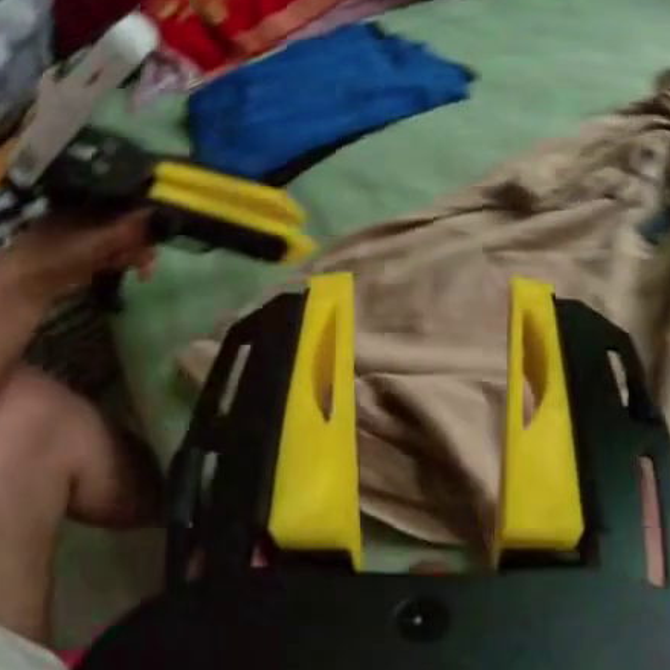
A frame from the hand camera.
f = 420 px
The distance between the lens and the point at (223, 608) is 5.2 cm.
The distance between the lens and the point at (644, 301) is 24.6 cm.
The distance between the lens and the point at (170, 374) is 34.2 cm.
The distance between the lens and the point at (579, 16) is 47.4 cm.
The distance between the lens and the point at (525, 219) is 30.2 cm.
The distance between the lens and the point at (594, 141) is 32.0 cm.
